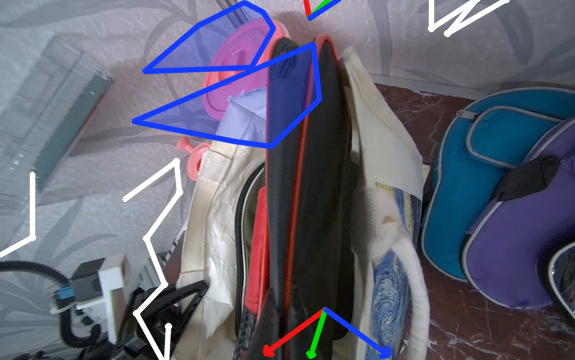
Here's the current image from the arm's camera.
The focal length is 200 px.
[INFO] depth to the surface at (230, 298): 290mm
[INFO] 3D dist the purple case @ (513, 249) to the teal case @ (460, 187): 89mm
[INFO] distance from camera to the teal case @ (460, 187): 299mm
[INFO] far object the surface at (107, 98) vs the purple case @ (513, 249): the surface at (107, 98)
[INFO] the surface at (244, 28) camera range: 427mm
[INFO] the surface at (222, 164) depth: 260mm
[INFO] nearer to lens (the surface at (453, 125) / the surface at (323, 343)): the surface at (323, 343)
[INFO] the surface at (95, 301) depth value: 224mm
